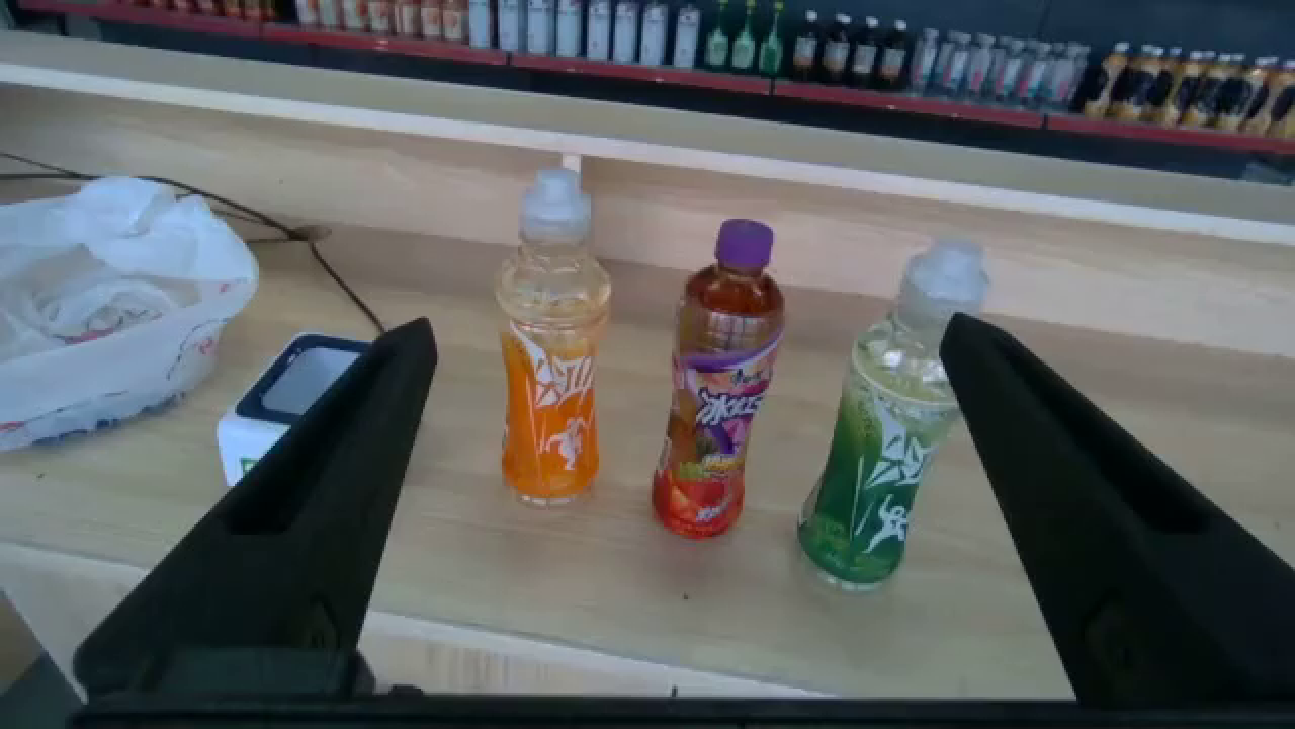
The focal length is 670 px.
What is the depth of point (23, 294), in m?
0.576
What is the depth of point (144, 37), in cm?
182.2
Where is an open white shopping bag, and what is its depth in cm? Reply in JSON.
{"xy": [102, 294], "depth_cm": 58.2}
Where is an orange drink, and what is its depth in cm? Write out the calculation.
Location: (555, 385)
Opposite edges: (502, 337), (599, 337)
Size in pixels = 599 − 502 = 97 px
Physical size ≈ 5.3 cm
Depth = focal length × physical size ÷ size in pixels = 670 × 5.3 ÷ 97 = 36.6 cm
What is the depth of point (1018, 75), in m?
1.599
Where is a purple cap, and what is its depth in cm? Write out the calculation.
Location: (745, 246)
Opposite edges: (717, 244), (771, 244)
Size in pixels = 771 − 717 = 54 px
Physical size ≈ 2.3 cm
Depth = focal length × physical size ÷ size in pixels = 670 × 2.3 ÷ 54 = 28.5 cm
